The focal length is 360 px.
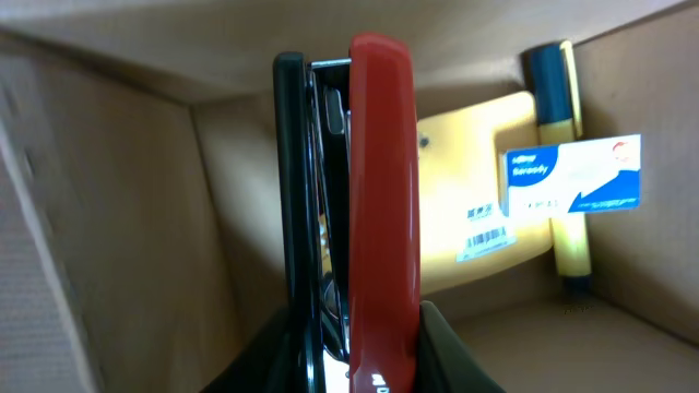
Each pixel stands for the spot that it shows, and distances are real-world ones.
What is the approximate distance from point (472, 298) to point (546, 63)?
116 millimetres

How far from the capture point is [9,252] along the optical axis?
151 mm

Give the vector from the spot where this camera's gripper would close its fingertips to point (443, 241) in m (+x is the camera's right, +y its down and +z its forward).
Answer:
(0.043, -0.013, 0.067)

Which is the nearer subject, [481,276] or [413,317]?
[413,317]

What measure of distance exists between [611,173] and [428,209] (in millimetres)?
74

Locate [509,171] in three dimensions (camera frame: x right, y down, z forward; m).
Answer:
(0.066, -0.011, 0.149)

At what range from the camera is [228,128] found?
15.6 cm

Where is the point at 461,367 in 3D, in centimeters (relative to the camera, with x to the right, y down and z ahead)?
(1.9, 3.0, 6.1)

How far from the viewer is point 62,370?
16.2cm

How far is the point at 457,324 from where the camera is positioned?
0.18 m

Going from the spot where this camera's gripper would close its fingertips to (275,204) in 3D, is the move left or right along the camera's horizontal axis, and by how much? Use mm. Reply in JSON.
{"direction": "left", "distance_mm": 34}

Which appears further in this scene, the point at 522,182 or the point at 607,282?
the point at 607,282

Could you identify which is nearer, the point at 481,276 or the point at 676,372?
the point at 676,372

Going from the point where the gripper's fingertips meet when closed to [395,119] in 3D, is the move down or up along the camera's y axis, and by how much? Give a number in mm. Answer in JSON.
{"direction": "up", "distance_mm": 49}

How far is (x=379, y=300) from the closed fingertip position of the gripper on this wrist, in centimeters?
2.7

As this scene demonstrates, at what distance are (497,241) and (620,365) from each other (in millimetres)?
65

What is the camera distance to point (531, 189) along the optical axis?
0.15m

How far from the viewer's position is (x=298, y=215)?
81 mm

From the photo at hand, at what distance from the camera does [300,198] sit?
0.08 m

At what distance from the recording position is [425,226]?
0.523ft

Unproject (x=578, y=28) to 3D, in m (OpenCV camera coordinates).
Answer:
(0.092, -0.068, 0.142)

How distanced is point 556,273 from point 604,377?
0.06m

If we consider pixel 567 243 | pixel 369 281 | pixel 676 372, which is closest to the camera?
pixel 369 281

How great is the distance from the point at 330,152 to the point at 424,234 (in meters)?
0.09

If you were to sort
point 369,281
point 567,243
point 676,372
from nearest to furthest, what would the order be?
point 369,281
point 676,372
point 567,243

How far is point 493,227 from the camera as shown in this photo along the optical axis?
0.16 meters

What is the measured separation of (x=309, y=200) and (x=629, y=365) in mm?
144
